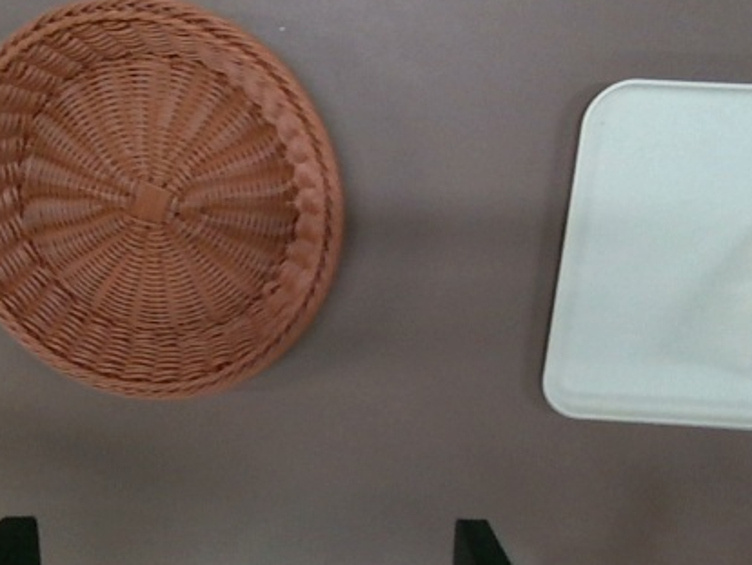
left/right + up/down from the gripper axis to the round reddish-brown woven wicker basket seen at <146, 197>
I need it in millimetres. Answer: left: 108 millimeters, up: 70 millimeters
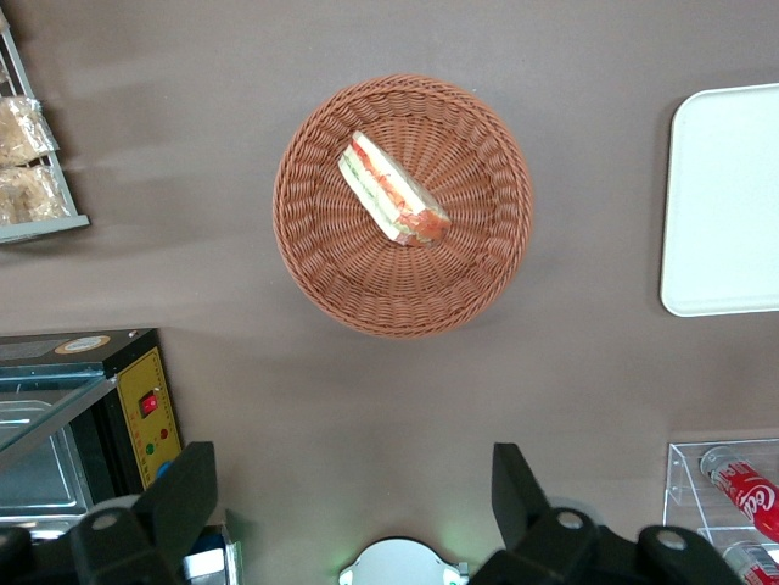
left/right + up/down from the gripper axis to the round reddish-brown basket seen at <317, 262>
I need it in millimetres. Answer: left: 79 millimeters, up: 26 millimeters
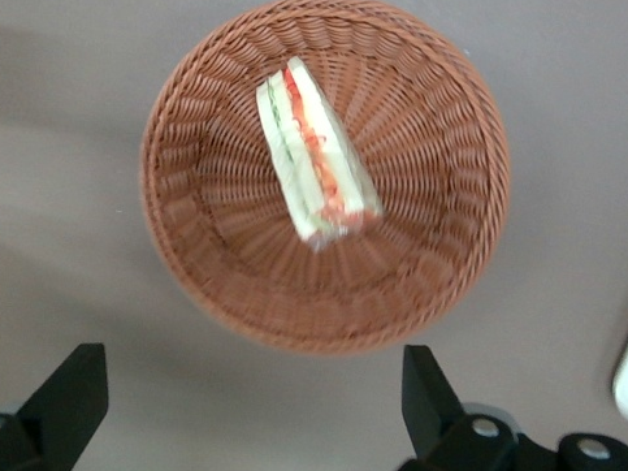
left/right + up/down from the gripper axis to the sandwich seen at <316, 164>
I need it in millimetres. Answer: right: 27 millimeters, up: 39 millimeters
